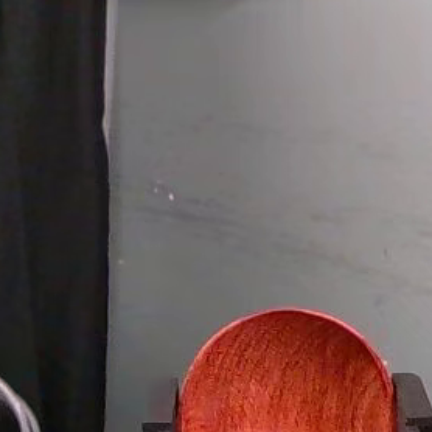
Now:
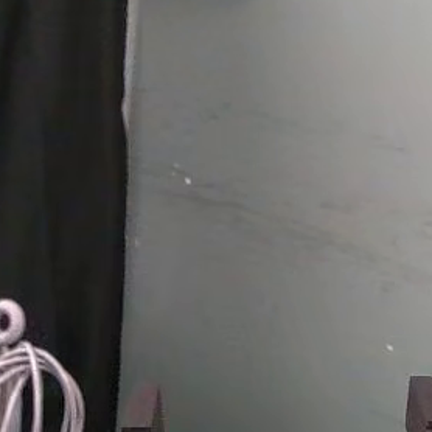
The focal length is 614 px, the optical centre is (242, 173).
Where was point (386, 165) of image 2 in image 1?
[374, 174]
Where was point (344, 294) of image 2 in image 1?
[335, 309]
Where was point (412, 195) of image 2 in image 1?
[402, 203]
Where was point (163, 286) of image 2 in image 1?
[149, 307]
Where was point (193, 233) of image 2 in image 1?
[178, 251]
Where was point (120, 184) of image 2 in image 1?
[101, 202]
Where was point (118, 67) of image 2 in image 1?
[97, 82]
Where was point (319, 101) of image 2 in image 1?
[303, 110]
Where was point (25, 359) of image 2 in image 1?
out of view
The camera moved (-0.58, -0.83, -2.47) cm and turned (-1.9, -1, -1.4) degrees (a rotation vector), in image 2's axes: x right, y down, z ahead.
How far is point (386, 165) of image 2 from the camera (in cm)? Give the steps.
Match in image 1: (374, 174)
Lens distortion: small
Without the rotation = (374, 174) rotated by (1.9, 1, 1.4) degrees = (385, 157)
Shift in y = 157 - 165 = -8 px, too small to triangulate
Estimated depth ~ 70.6 cm
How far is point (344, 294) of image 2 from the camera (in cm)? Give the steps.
Match in image 1: (335, 309)
Lens distortion: small
Without the rotation = (335, 309) rotated by (1.9, 1, 1.4) degrees = (342, 290)
Shift in y = 290 - 294 = -4 px, too small to triangulate
Estimated depth ~ 75.1 cm
